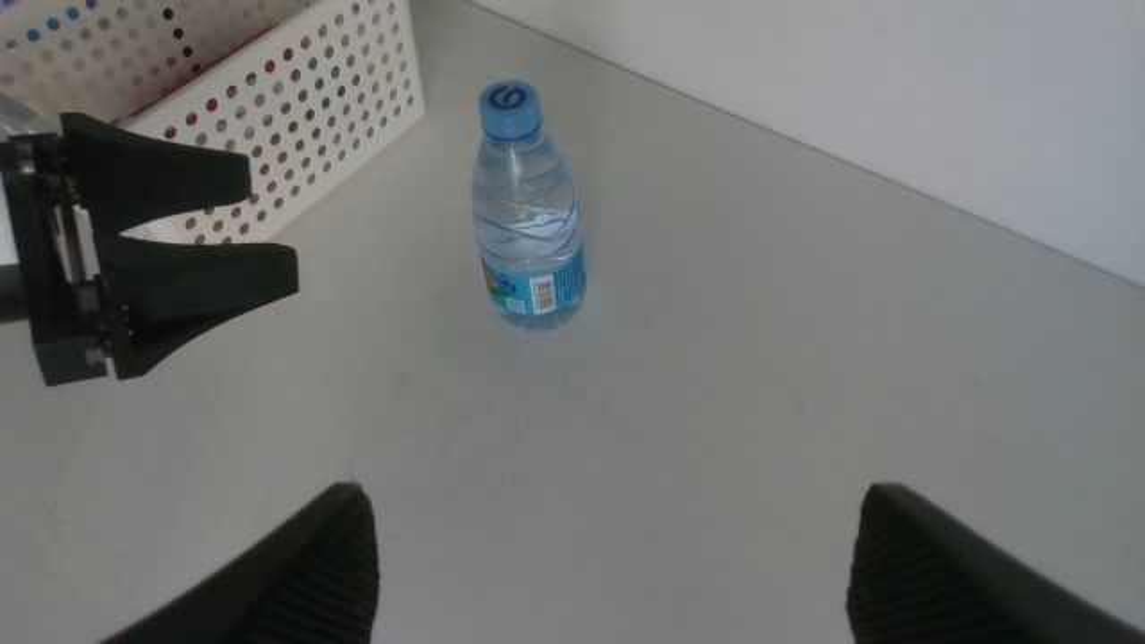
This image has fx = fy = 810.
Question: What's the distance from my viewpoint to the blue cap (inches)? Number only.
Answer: 16.3

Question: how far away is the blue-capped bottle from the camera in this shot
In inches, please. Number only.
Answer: 17.4

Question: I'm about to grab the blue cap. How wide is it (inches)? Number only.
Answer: 1.2

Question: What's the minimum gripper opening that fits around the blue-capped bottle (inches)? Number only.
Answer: 2.4

